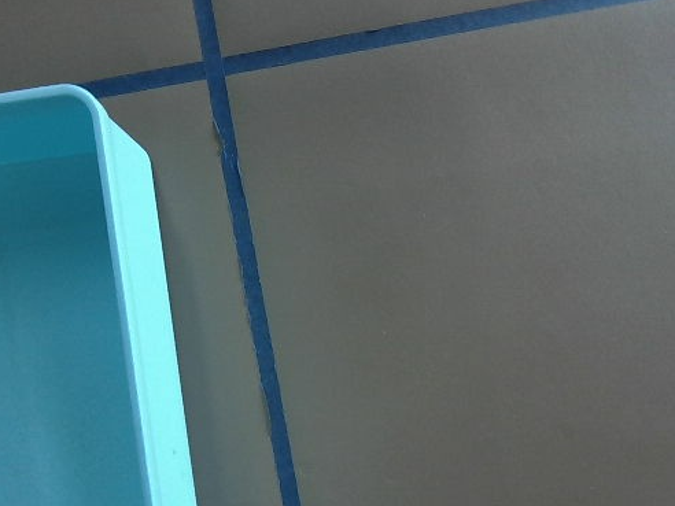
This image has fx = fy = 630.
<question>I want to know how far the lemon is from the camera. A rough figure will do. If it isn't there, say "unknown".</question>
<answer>unknown</answer>
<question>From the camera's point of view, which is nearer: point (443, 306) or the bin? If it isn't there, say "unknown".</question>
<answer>The bin</answer>
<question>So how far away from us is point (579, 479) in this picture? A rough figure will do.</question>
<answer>Approx. 0.36 m</answer>
